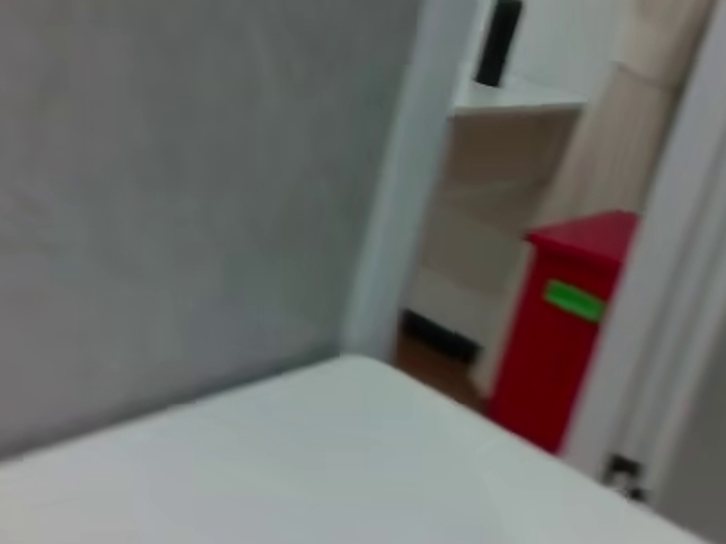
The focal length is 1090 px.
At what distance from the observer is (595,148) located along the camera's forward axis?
2071mm

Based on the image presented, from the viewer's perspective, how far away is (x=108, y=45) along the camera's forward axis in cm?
50.1

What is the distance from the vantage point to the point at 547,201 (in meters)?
2.154

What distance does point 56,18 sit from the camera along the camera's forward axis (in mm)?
470

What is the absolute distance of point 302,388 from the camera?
73.4 centimetres

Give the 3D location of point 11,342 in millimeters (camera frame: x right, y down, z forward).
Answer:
(-175, 35, 535)

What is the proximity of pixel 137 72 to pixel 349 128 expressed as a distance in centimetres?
20.2

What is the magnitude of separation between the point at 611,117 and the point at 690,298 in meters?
1.007

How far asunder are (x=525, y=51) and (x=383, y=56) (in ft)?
4.917

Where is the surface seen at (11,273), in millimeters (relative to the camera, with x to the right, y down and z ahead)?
(-168, 1, 514)

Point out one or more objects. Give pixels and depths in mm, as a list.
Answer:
- red bin (566, 329): 1861 mm

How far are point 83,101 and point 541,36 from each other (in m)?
1.707

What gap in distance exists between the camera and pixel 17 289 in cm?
52.2

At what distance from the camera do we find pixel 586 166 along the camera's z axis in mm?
2088

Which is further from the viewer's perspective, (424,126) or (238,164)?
(424,126)

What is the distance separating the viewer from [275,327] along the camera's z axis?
724mm

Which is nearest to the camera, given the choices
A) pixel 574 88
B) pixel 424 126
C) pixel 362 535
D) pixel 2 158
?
pixel 2 158

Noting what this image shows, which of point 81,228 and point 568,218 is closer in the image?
point 81,228
